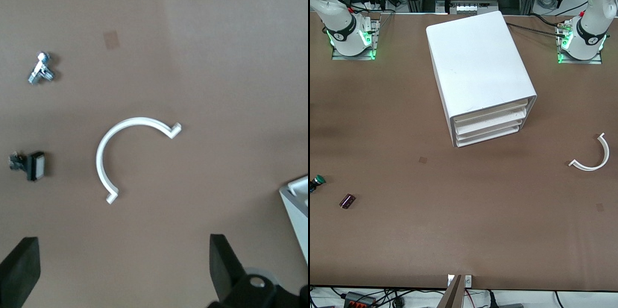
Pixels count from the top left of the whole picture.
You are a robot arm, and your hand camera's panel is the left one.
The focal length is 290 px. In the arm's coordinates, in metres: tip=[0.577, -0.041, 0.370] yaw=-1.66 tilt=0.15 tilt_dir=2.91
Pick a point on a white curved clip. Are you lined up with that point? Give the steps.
White curved clip: at (101, 153)
Going straight down, the gripper lands at: (142, 118)
Offset right in the picture: about -0.077 m
Offset up in the picture: about -0.062 m
Picture right, in the arm's axes = (cos(yaw), sin(yaw)) = (cos(-1.66), sin(-1.66)) = (-0.089, -0.996)
Picture up, in the arm's axes = (-sin(yaw), cos(yaw)) = (0.996, -0.089)
Move = offset right * picture right + offset up * picture up = -0.077 * (-0.089, -0.996) + (-0.062) * (0.996, -0.089) = (-0.055, 0.082) m
New position = tip + move = (0.577, -0.041) + (-0.055, 0.082) = (0.522, 0.041) m
Distance to move = sqrt((-0.055)^2 + 0.082^2) = 0.099 m
Lined up (within 0.02 m)? 0.099 >= 0.02, so no
